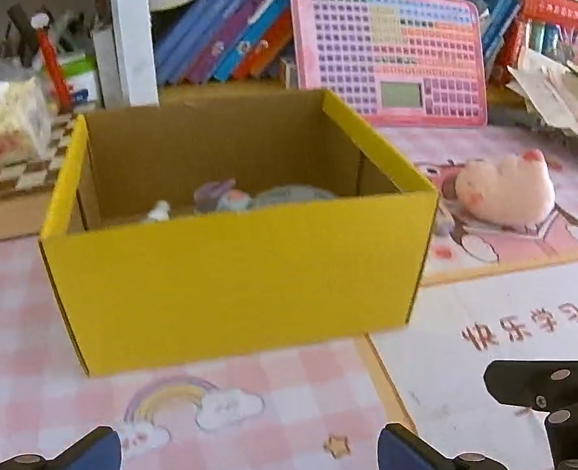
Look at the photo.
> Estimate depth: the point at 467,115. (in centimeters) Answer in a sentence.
The camera sees the point at 467,115 at a depth of 73.9 cm.
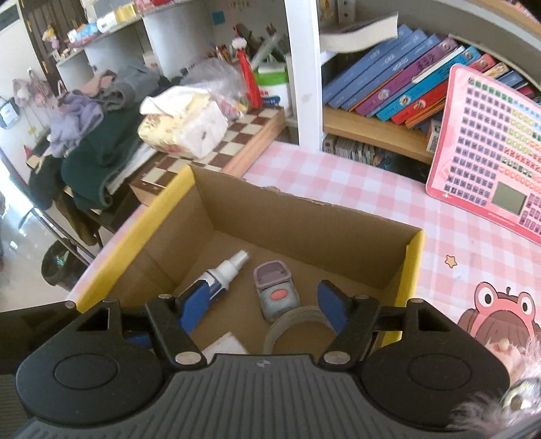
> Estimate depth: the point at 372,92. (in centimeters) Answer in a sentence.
The camera sees the point at 372,92 at a depth of 37.4 cm.
